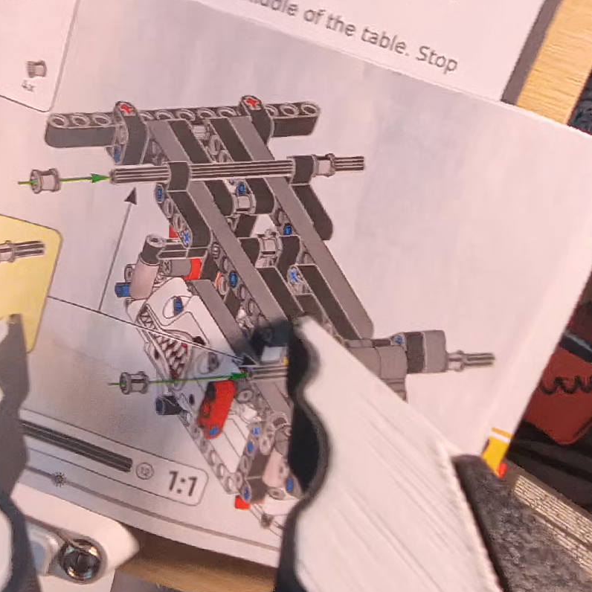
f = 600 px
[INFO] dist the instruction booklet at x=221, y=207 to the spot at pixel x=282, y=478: 0.071 metres
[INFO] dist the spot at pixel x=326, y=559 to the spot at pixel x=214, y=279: 0.083 metres
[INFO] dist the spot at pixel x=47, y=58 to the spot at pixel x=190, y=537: 0.122 metres
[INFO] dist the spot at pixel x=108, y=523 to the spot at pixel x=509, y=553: 0.102 metres
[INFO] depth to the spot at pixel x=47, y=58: 0.134 metres
